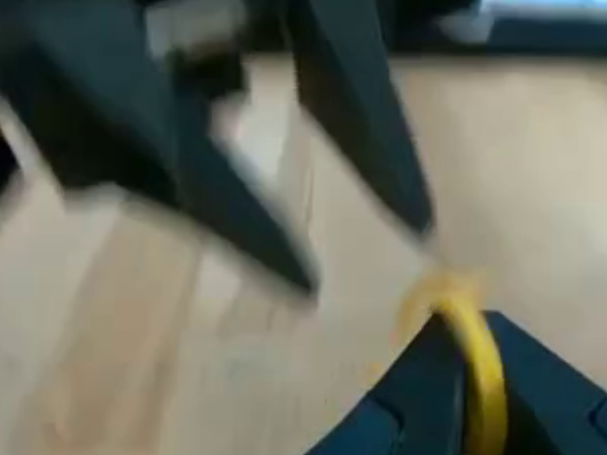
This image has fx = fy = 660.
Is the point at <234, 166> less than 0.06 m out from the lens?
no
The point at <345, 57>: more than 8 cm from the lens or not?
yes
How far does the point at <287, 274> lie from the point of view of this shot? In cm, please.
approx. 13.5 cm
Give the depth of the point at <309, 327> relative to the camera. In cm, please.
approx. 24.4 cm
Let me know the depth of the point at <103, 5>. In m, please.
approx. 0.141 m
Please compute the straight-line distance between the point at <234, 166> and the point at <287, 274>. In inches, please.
approx. 1.0 in
